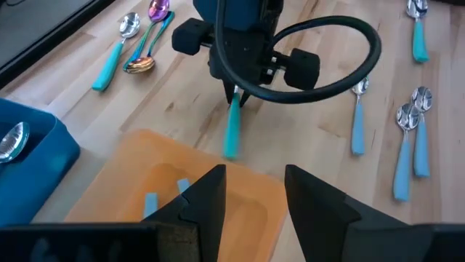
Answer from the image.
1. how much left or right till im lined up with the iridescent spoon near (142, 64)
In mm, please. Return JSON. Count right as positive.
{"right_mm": -165}
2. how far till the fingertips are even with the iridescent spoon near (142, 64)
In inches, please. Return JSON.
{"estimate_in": 12}
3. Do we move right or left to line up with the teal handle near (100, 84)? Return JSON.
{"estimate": "left"}
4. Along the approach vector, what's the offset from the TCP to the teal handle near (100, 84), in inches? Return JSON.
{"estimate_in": 11}
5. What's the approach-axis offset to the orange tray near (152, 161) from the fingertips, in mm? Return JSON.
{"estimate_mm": 188}
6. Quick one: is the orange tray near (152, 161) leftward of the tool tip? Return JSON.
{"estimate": true}
